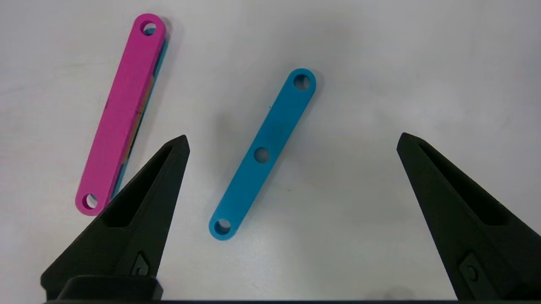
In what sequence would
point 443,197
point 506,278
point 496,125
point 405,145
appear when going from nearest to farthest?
point 506,278 → point 443,197 → point 405,145 → point 496,125

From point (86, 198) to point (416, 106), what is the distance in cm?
21.9

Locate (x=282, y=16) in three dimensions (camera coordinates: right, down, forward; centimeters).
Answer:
(0.6, -9.1, 17.9)

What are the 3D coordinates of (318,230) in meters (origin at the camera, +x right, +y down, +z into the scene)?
(0.029, 0.048, 0.177)

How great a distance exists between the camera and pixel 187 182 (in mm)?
180

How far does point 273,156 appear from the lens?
6.64 inches

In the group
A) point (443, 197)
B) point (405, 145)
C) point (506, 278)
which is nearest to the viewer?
point (506, 278)

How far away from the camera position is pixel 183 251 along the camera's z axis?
17.9 cm

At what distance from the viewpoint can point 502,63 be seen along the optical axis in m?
0.17

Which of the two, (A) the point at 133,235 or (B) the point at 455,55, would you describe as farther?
(B) the point at 455,55

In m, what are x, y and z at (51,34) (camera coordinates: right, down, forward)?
(-0.150, -0.082, 0.184)

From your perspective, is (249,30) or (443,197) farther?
(249,30)

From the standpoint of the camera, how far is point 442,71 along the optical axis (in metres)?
0.18

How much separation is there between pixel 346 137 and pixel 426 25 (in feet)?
0.29

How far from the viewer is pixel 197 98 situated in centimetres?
18.1

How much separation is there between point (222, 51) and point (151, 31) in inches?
1.80

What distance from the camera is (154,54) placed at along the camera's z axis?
16.6cm

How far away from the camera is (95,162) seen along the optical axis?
0.546 feet

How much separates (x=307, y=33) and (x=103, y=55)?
0.448 ft

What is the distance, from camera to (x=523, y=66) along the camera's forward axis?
17.4cm

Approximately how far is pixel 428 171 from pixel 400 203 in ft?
0.28

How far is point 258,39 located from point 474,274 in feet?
0.54
